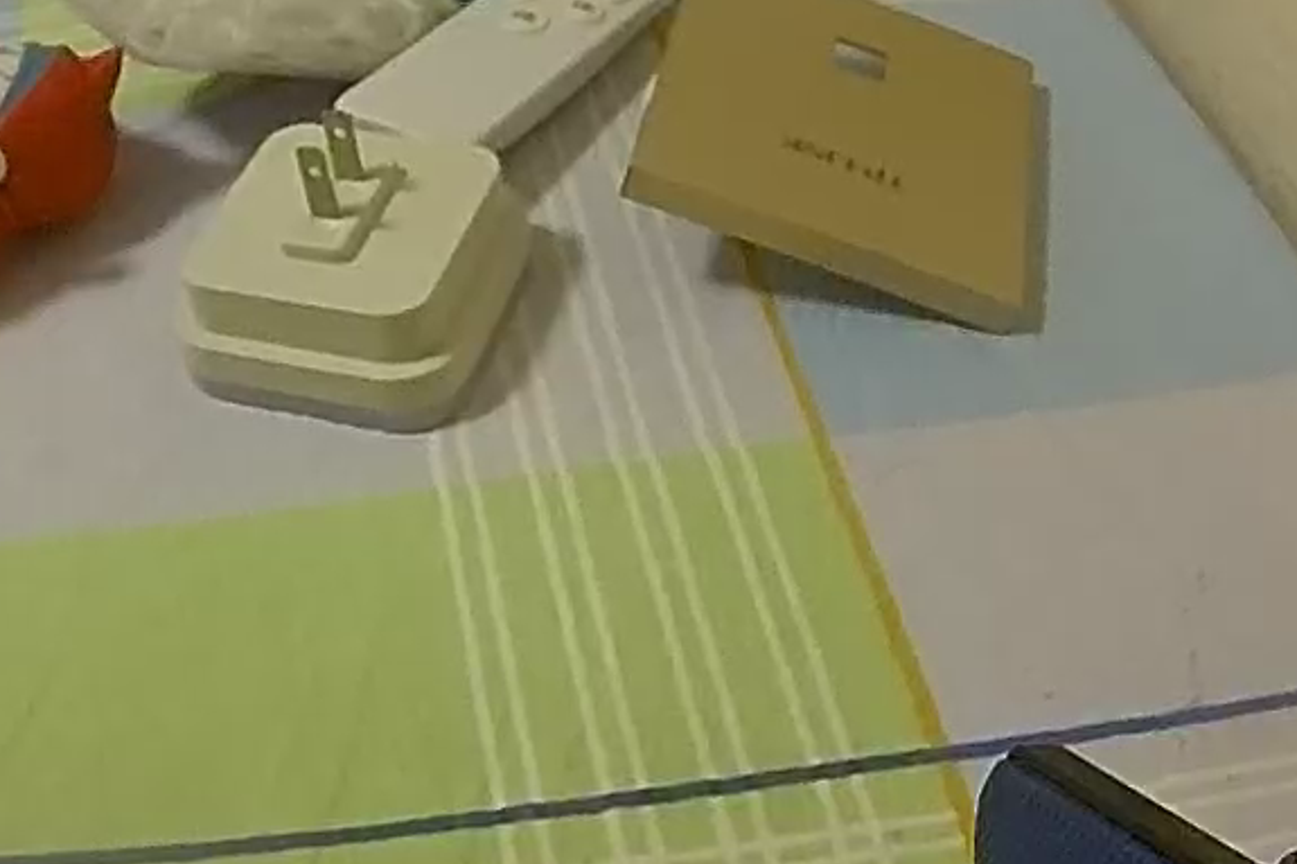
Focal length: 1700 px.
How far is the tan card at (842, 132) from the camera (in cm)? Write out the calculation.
True span ~ 8.9 cm
Edges: (661, 66), (1044, 207)
Span in pixels = sqrt((1044 - 661)**2 + (207 - 66)**2) = 408 px
Depth = focal length * true span / span in pixels = 1700 * 8.9 / 408 = 37.1 cm
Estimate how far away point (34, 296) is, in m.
0.382
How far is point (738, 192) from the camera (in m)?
0.336
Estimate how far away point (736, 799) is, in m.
0.266
